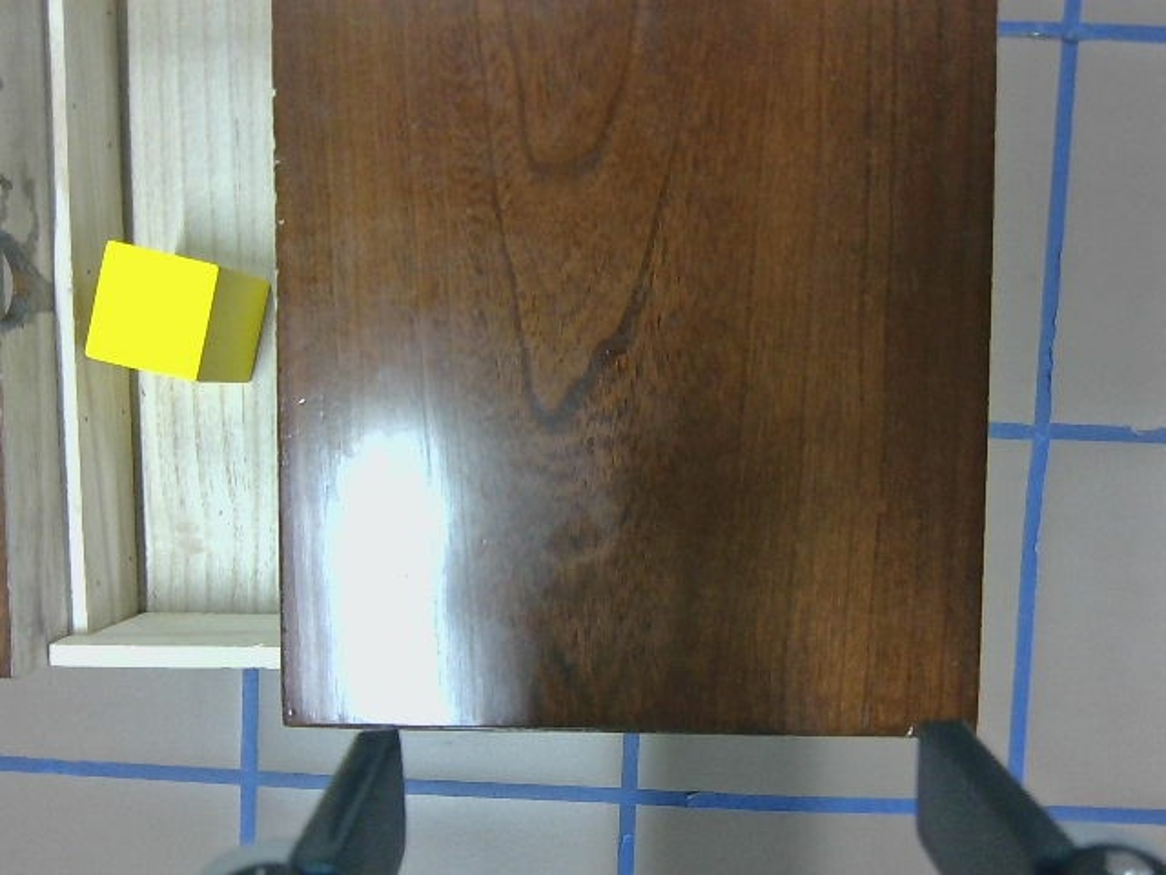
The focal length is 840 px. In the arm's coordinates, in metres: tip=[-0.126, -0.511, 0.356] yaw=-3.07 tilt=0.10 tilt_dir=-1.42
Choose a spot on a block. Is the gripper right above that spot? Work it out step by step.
Block: pixel (172, 314)
Going straight down, the gripper lands at: (629, 592)
Gap right in the image ≈ -0.185 m
Gap up in the image ≈ 0.110 m
Image right, in the arm's axes = (cos(yaw), sin(yaw)) = (cos(-3.07), sin(-3.07)) = (-0.997, -0.072)
Image up, in the arm's axes = (-sin(yaw), cos(yaw)) = (0.072, -0.997)
Move = gap right × image right + gap up × image up = -0.185 × (-0.997, -0.072) + 0.110 × (0.072, -0.997) = (0.192, -0.096) m
New position = tip + move = (-0.126, -0.511) + (0.192, -0.096) = (0.066, -0.607) m
Length of the move = √(0.192² + (-0.096)²) = 0.215 m
Lined up (within 0.02 m)? 0.215 ≥ 0.02, so no
